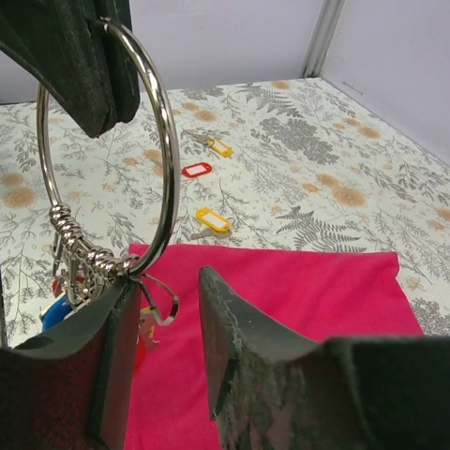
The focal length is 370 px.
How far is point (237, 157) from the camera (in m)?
0.57
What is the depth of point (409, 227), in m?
0.49
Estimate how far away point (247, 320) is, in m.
0.09
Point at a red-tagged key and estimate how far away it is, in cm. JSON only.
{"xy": [199, 169], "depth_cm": 53.5}
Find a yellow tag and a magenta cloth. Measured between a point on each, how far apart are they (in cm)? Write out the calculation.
Yellow tag: pixel (209, 217), depth ~ 46.1 cm
Magenta cloth: pixel (325, 295), depth ~ 37.4 cm
Gap in the image plane ~ 13.8 cm
Depth gap = 46.1 - 37.4 = 8.7 cm
Straight-line distance = sqrt(gap in the image plane**2 + depth gap**2) = sqrt(13.8**2 + 8.7**2) = 16.3 cm
